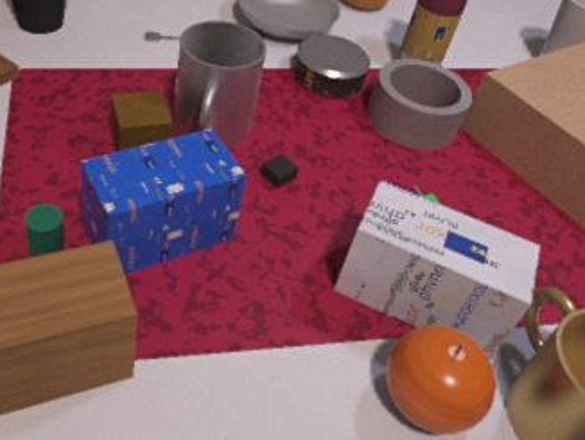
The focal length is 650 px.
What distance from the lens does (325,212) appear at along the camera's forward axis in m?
0.606

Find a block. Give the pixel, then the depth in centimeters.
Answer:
[42, 329], 38.0 centimeters

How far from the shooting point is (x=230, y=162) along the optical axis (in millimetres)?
511

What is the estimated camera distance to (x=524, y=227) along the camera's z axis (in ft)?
2.119

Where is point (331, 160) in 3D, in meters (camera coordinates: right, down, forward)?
(0.038, -0.060, 0.656)

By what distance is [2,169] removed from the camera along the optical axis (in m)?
0.559

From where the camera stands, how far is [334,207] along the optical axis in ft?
2.010

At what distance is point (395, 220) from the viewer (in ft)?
1.659

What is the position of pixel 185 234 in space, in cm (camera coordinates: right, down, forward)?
(-8.6, 1.1, 51.8)

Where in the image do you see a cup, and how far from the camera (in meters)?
(580, 18), 0.784 meters

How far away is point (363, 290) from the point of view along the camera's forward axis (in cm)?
53.4

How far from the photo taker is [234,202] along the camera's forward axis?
1.713 ft
